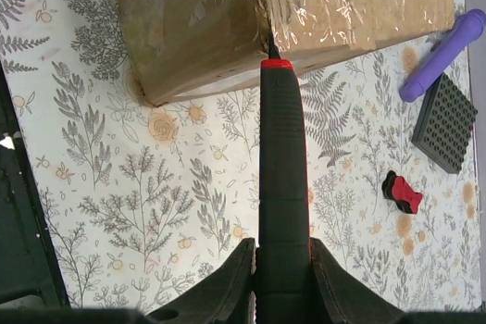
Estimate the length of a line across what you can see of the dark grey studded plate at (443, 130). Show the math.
Real size ≈ 13.2 cm
Edge pixels: (434, 161), (457, 87)
Size in the image = √((457 - 434)² + (161 - 87)²) = 77 px
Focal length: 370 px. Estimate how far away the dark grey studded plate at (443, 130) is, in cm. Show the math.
Distance from the camera = focal length · real size / size in the image = 370 · 13.2 / 77 = 63.4 cm
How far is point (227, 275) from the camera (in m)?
0.10
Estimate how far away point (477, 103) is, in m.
0.71
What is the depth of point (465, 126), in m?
0.64
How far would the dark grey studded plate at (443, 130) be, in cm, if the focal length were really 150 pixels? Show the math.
Distance from the camera = focal length · real size / size in the image = 150 · 13.2 / 77 = 25.7 cm
